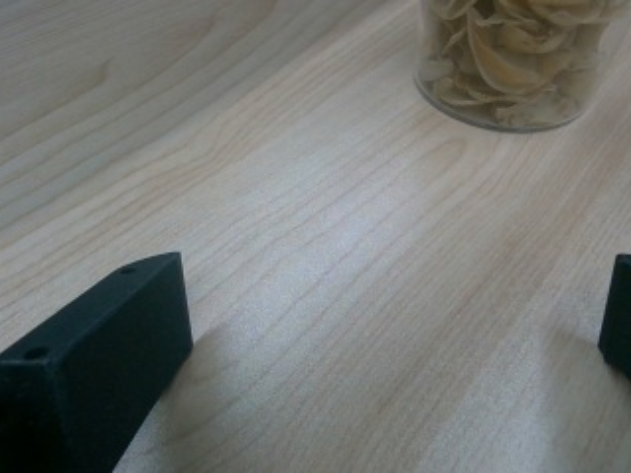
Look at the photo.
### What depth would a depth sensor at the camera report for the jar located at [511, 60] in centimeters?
15.0

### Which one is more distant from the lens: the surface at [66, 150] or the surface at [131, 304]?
surface at [66, 150]

